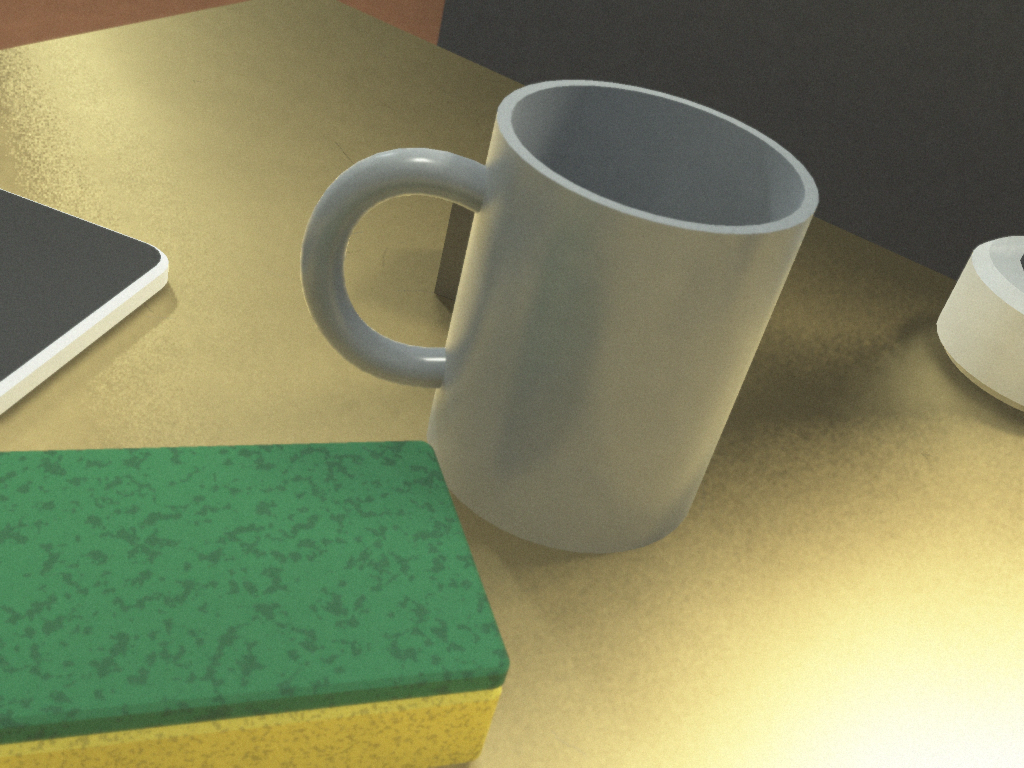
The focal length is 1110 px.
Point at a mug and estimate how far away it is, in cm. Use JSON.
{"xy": [582, 303], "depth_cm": 22.3}
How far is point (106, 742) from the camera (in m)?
0.17
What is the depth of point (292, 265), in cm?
33.3
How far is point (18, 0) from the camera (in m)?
2.39
